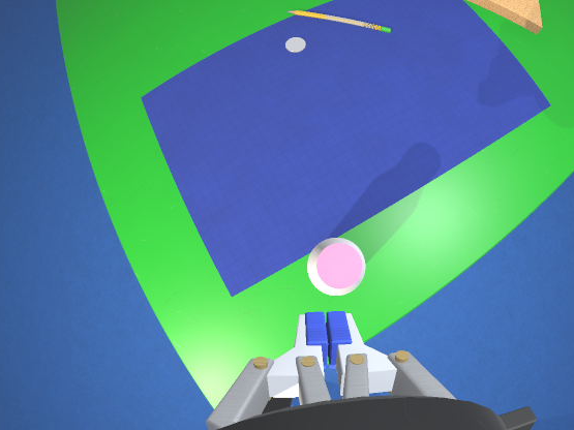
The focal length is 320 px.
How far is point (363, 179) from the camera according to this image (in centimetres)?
33.1

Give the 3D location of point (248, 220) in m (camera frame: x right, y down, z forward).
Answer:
(-0.040, 0.006, 0.336)

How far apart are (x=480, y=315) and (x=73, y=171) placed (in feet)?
6.085

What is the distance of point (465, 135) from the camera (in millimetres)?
328

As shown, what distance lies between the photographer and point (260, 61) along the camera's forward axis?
37.0cm

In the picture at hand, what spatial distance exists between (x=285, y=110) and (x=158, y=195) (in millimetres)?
178

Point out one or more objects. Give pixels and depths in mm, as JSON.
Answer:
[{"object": "coin", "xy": [295, 44], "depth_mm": 368}, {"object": "pencil", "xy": [341, 20], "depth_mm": 365}, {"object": "bottle", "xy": [336, 266], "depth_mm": 204}]

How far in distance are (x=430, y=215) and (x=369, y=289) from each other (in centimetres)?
10.4

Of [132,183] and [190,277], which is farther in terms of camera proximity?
[132,183]

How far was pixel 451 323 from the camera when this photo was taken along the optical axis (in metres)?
1.011

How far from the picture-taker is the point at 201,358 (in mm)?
317

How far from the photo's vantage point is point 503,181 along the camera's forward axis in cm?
31.6

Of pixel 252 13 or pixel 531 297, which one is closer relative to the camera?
pixel 252 13

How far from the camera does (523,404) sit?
903 mm

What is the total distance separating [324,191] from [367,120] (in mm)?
98

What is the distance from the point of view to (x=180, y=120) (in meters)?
0.366

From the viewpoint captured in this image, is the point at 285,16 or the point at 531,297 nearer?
the point at 285,16

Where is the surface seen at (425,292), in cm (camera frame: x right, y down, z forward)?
(14.5, 8.0, 30.6)
